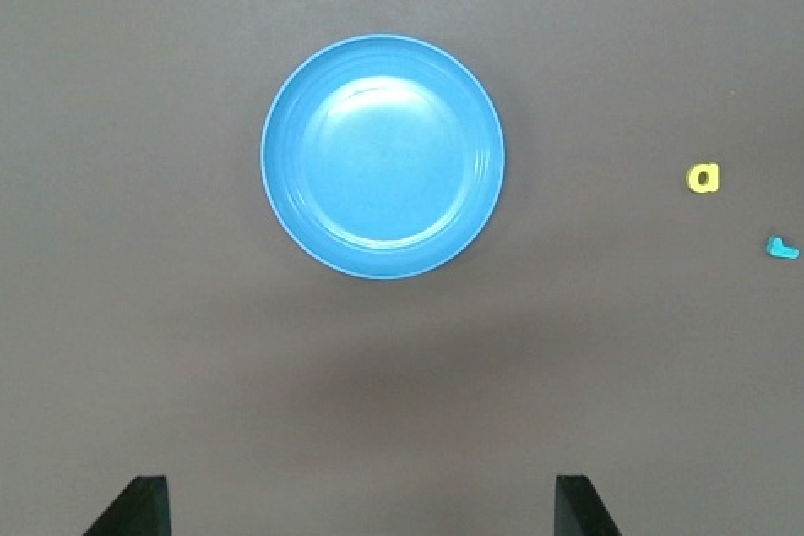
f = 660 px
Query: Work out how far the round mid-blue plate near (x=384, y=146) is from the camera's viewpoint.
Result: ~54.7 cm
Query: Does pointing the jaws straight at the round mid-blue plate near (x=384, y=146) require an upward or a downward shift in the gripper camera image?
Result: Up
